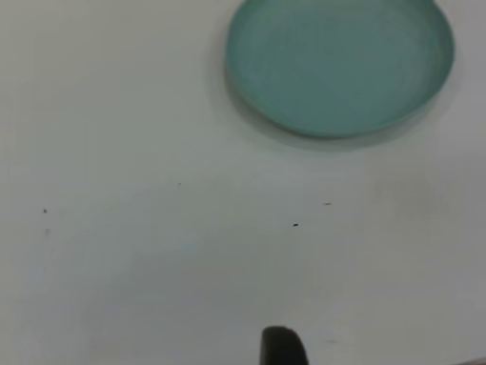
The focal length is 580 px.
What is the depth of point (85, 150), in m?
0.525
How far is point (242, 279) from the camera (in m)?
0.455
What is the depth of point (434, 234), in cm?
45.6
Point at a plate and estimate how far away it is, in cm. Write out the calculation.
Position in the image: (334, 69)
Endpoints: (228, 68), (450, 68)
Apparent size = 450 − 228 = 222 px
Physical size ≈ 19.3 cm
Depth = focal length × physical size / apparent size = 580 × 19.3 / 222 = 50.4 cm
